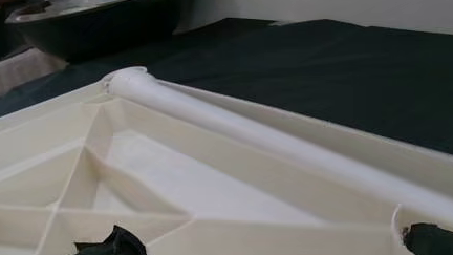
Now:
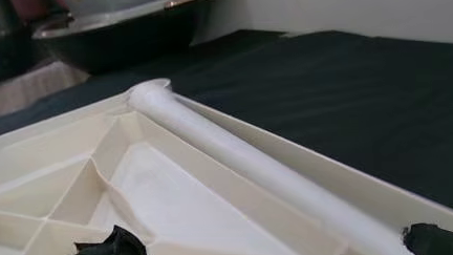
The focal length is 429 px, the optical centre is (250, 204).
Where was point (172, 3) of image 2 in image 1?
out of view
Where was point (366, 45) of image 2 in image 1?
[359, 34]
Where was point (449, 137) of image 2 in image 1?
out of view
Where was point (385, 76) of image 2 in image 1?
[382, 65]
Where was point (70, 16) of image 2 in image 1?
[47, 0]
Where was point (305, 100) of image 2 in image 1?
[300, 89]
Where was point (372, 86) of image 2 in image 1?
[370, 75]
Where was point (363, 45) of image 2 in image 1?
[356, 34]
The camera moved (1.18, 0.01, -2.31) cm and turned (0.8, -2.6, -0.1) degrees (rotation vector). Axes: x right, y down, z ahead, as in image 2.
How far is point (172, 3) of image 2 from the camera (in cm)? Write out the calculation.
In image 1: out of view, so can't triangulate
Estimated depth ≈ 75.2 cm
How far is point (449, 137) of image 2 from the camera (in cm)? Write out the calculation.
In image 1: out of view, so can't triangulate
Estimated depth ≈ 32.6 cm
